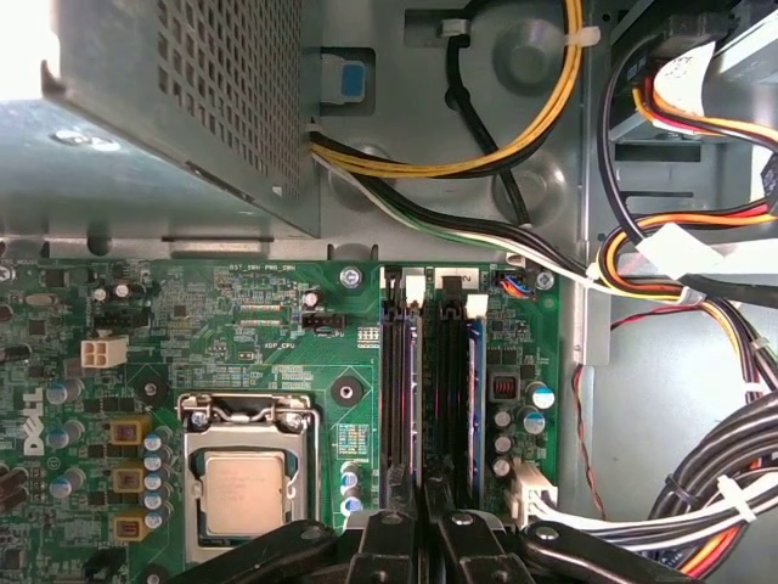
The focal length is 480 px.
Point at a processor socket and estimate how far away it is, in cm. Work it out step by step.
Pixel: (249, 486)
Edges: (201, 495), (285, 495)
Apparent size = 285 − 201 = 84 px
Actual size ≈ 3.2 cm
Distance = focal length × actual size ÷ apparent size = 480 × 3.2 ÷ 84 = 18.3 cm
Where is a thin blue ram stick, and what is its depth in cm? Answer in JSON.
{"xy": [474, 402], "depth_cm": 16.4}
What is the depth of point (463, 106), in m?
0.187
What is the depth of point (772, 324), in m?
0.193
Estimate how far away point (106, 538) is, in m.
0.185
